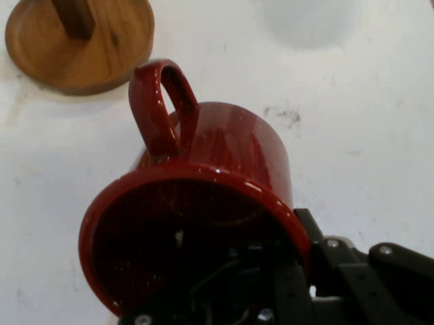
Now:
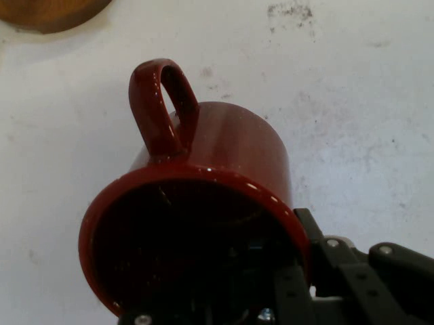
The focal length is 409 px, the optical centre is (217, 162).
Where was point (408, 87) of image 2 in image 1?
[373, 192]
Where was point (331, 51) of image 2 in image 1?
[313, 151]
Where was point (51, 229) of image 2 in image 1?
[39, 273]
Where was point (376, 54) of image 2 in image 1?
[349, 160]
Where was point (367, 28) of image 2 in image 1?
[343, 138]
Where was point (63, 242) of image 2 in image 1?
[49, 287]
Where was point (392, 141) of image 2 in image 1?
[358, 235]
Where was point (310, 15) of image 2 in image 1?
[298, 119]
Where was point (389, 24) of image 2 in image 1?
[361, 138]
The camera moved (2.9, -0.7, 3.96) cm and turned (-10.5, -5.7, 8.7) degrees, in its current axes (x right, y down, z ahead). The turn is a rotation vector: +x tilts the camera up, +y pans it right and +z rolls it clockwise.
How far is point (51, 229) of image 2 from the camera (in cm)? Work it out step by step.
Same point in image 1: (39, 273)
Lens distortion: small
Without the rotation = (39, 273) rotated by (10.5, 5.7, -8.7) degrees = (103, 214)
Parallax in x = 103 − 51 = 52 px
Pixels from centre = 103 − 217 = -114 px
Depth = (focal length × move right − pixels from centre × move ahead) ÷ parallax = (409 × 2.9 − (-114) × 3.96) ÷ 52 = (1186.1 − (-451.44)) ÷ 52 = 1637.54 ÷ 52 = 31.5 cm
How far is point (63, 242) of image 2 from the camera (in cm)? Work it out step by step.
Same point in image 1: (49, 287)
Lens distortion: small
Without the rotation = (49, 287) rotated by (10.5, 5.7, -8.7) degrees = (114, 225)
Parallax in x = 114 − 63 = 51 px
Pixels from centre = 114 − 217 = -103 px
Depth = (focal length × move right − pixels from centre × move ahead) ÷ parallax = (409 × 2.9 − (-103) × 3.96) ÷ 51 = (1186.1 − (-407.88)) ÷ 51 = 1593.98 ÷ 51 = 31.3 cm
